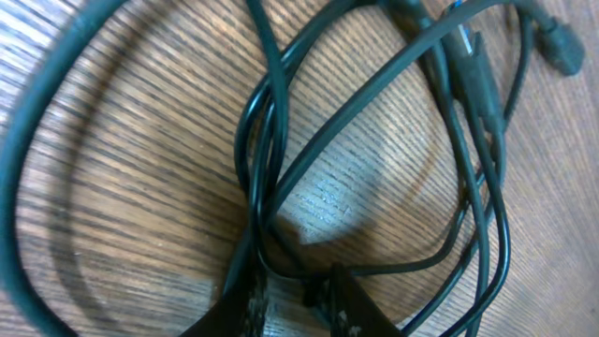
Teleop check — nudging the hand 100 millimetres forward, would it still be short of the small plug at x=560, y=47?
no
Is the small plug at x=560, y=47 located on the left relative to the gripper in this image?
no
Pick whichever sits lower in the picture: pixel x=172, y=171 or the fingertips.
the fingertips
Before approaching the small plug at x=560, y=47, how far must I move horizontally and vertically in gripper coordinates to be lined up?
right: 102 millimetres; up: 63 millimetres
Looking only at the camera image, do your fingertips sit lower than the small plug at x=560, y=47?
yes
